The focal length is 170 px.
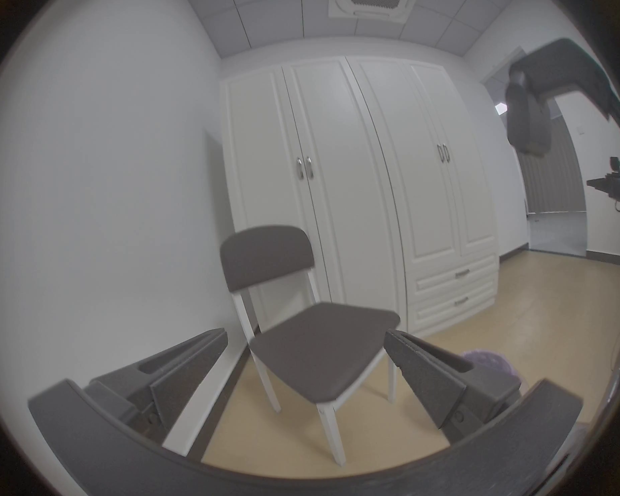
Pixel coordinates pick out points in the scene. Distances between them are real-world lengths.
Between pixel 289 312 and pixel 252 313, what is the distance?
0.272 meters

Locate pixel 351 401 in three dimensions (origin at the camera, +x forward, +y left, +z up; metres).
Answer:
(0.592, -0.186, -0.668)

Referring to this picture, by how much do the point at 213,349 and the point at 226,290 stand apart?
3.430ft

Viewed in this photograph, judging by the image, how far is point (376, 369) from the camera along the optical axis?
75.0cm

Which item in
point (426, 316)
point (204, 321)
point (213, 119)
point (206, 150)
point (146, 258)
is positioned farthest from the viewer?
point (213, 119)

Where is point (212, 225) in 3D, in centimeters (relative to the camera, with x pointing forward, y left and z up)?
(97.0, 59.8, 13.7)

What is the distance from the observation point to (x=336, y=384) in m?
0.292

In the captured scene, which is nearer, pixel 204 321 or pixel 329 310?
pixel 329 310

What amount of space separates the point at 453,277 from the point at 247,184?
123.0 cm

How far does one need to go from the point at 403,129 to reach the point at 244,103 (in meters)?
0.878

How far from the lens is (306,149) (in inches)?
30.30

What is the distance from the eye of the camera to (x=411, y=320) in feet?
2.803

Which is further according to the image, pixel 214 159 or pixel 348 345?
pixel 214 159

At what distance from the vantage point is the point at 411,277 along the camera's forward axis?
2.718 feet

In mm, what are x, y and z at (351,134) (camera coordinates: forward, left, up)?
(761, -210, 567)

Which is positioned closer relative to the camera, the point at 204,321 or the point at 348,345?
the point at 348,345

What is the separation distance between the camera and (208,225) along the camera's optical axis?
93.1cm

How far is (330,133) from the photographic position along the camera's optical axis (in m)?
0.762

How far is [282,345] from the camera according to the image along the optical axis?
46.6 cm

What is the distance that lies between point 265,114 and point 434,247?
113.4cm

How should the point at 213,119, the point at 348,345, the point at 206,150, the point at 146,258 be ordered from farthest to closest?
1. the point at 213,119
2. the point at 206,150
3. the point at 146,258
4. the point at 348,345

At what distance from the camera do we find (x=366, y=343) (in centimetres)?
40.6

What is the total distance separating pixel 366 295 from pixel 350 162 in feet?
2.164
